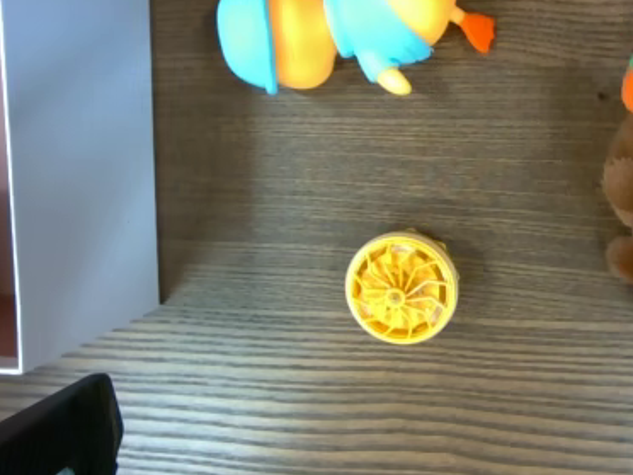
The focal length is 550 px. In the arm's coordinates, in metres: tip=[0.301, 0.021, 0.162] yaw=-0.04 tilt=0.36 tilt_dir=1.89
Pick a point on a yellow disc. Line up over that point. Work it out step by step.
Yellow disc: at (404, 276)
Spot straight below the gripper: (444, 247)
Offset right in the image ≈ -0.019 m
Offset up in the image ≈ -0.013 m
Image right, in the arm's axes = (cos(yaw), sin(yaw)) = (cos(-0.04), sin(-0.04)) = (0.999, -0.040)
Image up, in the arm's axes = (-sin(yaw), cos(yaw)) = (0.040, 0.999)
Move = offset right × image right + offset up × image up = -0.019 × (0.999, -0.040) + (-0.013) × (0.040, 0.999) = (-0.020, -0.012) m
Goal = tip + move = (0.301, 0.021) + (-0.020, -0.012) = (0.281, 0.009) m
Distance to move = √((-0.020)² + (-0.012)²) = 0.023 m
Already lined up (within 0.02 m)? 0.023 ≥ 0.02, so no
